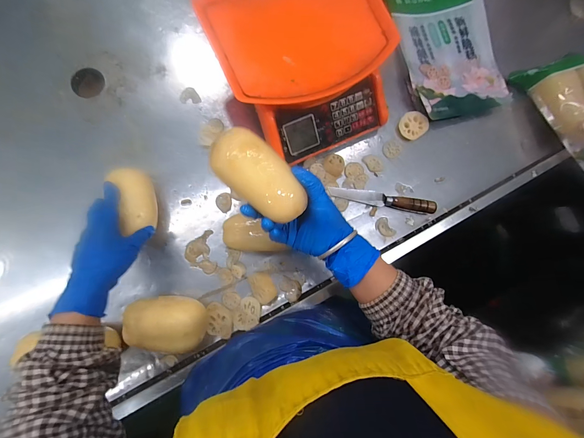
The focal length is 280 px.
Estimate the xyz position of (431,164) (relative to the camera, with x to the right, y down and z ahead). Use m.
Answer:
(0.285, -0.111, 0.562)

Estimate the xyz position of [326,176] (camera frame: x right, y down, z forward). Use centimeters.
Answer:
(6.6, -8.1, 52.7)

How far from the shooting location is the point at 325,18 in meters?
0.45

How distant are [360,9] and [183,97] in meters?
0.35

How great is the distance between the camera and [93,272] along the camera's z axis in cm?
34.7

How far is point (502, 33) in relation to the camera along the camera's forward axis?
793mm

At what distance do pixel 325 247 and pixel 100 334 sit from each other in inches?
11.63

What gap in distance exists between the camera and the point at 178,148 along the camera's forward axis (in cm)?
51.3

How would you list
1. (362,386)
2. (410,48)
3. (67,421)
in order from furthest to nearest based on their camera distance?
(410,48), (67,421), (362,386)

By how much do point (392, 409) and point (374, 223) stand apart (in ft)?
1.26

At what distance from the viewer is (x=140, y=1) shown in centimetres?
54.6

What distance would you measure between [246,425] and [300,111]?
43.3 centimetres

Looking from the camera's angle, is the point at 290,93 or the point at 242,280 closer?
the point at 290,93

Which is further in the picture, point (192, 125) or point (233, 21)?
point (192, 125)

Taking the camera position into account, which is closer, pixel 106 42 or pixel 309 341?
pixel 309 341

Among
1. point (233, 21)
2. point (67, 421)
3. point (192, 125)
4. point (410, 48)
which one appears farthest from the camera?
point (410, 48)

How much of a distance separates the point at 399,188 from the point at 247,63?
355 millimetres

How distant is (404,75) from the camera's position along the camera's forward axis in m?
0.58

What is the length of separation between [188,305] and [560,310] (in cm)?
78.6

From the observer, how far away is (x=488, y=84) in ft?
1.89

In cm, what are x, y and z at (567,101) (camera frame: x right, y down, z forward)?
(55.3, -23.6, 55.1)

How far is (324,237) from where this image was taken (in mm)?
353

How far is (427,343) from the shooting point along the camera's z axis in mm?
311
